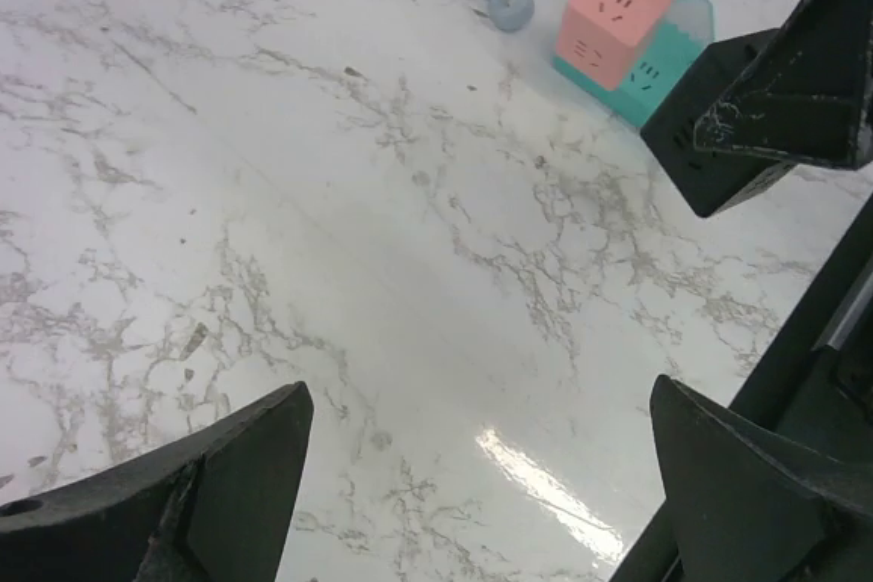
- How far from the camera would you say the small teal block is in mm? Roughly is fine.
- Estimated at 476 mm.
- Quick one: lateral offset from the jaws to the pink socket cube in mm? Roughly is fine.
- Estimate: 94 mm right.
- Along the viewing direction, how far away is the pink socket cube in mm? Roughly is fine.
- The depth is 414 mm.
